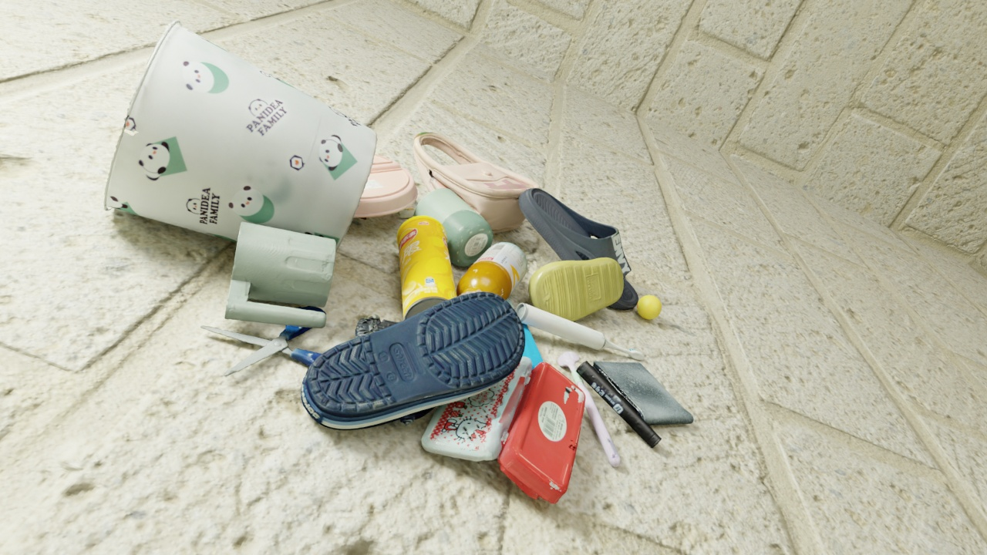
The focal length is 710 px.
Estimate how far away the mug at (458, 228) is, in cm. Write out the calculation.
Edge pixels: (427, 192), (476, 259)
Real span across the line of sight ≈ 12.8 cm
Span in the image = √((476 − 427)² + (259 − 192)²) = 83 px
Distance from the camera = focal length × real span ÷ span in the image = 710 × 12.8 ÷ 83 = 109.5 cm
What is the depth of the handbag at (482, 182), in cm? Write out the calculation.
Edge pixels: (414, 159), (522, 212)
Real span across the line of sight ≈ 21.0 cm
Span in the image = √((522 − 414)² + (212 − 159)²) = 120 px
Distance from the camera = focal length × real span ÷ span in the image = 710 × 21.0 ÷ 120 = 124.2 cm
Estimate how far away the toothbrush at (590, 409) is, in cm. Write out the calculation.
Edge pixels: (561, 353), (620, 464)
Real span across the line of sight ≈ 15.4 cm
Span in the image = √((620 − 561)² + (464 − 353)²) = 126 px
Distance from the camera = focal length × real span ÷ span in the image = 710 × 15.4 ÷ 126 = 86.8 cm
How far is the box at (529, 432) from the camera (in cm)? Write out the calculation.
Edge pixels: (433, 416), (570, 478)
Real span across the line of sight ≈ 16.3 cm
Span in the image = √((570 − 433)² + (478 − 416)²) = 150 px
Distance from the camera = focal length × real span ÷ span in the image = 710 × 16.3 ÷ 150 = 77.2 cm
